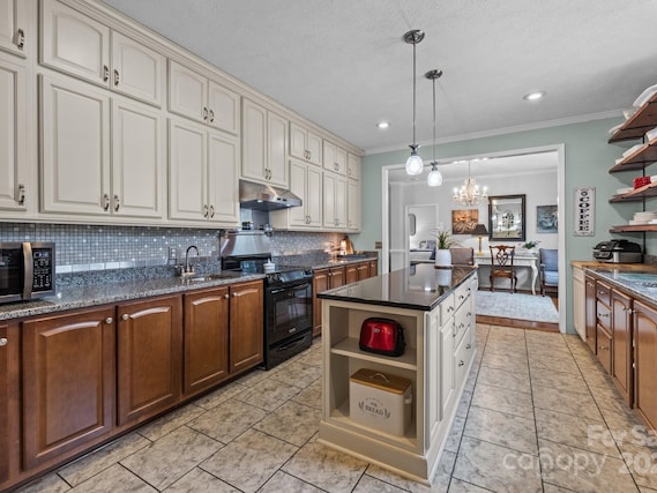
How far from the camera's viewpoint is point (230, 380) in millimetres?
2642

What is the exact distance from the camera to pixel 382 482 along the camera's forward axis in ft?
5.09

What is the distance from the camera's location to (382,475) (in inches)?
63.0

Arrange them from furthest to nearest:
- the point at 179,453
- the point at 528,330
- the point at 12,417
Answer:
the point at 528,330 > the point at 179,453 > the point at 12,417

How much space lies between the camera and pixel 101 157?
205 cm

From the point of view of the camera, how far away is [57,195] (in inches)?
73.4

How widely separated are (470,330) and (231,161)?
2.66 metres

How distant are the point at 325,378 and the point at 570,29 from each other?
2.87 meters

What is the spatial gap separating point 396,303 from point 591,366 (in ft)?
8.37

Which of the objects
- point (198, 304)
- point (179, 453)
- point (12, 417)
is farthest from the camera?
point (198, 304)

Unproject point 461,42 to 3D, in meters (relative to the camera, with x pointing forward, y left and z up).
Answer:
(2.29, -0.99, 1.51)

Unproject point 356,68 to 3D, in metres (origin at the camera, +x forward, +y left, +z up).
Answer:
(2.69, -0.24, 1.53)

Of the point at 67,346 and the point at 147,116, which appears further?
the point at 147,116

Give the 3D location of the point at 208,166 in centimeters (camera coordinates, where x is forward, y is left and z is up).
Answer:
(272, 103, 68)

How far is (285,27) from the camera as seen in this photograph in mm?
2191

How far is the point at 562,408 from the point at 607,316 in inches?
33.4

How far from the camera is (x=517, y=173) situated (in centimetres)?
674

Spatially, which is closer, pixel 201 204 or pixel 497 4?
pixel 497 4

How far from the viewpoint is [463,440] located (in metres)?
1.85

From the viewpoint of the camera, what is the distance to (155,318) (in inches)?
79.7

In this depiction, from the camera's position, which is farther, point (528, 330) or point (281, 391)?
point (528, 330)

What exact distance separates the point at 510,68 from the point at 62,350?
12.2 ft

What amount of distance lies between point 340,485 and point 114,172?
90.3 inches
